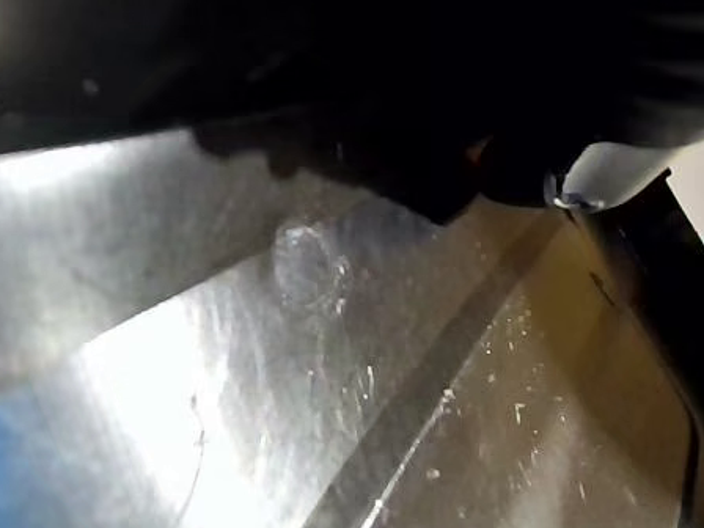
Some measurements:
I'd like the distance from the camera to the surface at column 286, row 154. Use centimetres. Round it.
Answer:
10
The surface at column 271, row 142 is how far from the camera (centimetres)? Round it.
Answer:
9
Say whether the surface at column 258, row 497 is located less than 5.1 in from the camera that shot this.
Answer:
Yes
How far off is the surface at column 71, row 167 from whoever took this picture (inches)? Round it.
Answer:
3
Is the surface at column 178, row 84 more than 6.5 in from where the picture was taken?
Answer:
No
